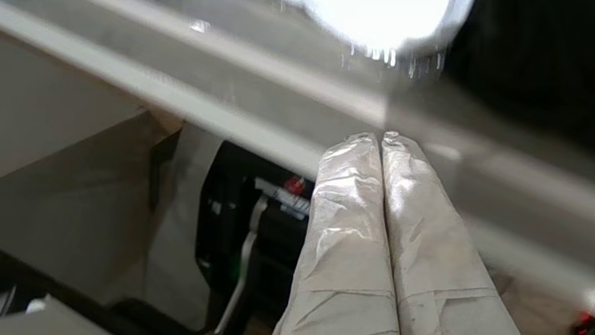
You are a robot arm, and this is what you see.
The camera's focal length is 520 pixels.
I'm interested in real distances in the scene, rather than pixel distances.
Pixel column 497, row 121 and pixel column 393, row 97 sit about 6.7 cm from each other.
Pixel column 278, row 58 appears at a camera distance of 34.9 cm.
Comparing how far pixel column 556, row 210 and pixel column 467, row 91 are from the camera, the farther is pixel column 467, row 91.
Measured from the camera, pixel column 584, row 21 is 26.3 cm away.
